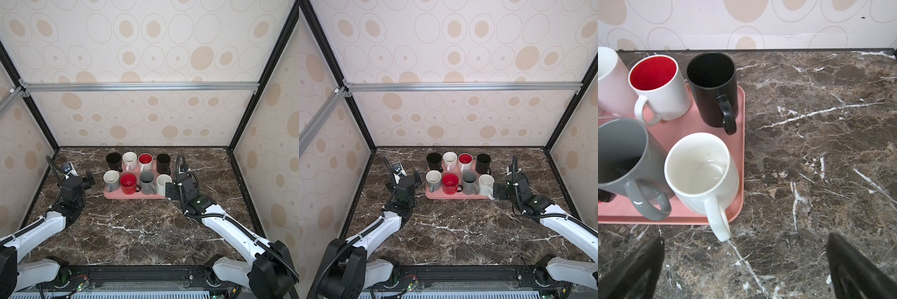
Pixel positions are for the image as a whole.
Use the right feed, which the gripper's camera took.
[INFO] distance from fingertips to the white mug at (x=700, y=170): 212 millimeters
